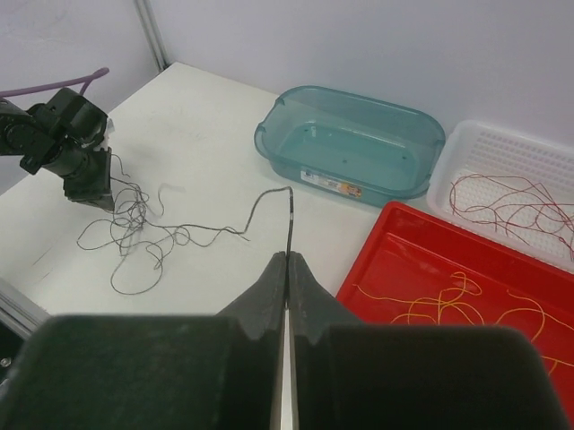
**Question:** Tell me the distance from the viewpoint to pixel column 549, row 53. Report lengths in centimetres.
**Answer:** 57.6 cm

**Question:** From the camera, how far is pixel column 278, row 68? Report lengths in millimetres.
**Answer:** 872 mm

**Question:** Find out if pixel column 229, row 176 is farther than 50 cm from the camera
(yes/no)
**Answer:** yes

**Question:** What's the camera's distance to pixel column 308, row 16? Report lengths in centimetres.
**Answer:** 73.1 cm

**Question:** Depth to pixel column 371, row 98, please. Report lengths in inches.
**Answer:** 31.3 in

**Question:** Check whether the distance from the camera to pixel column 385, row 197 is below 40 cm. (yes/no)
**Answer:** no

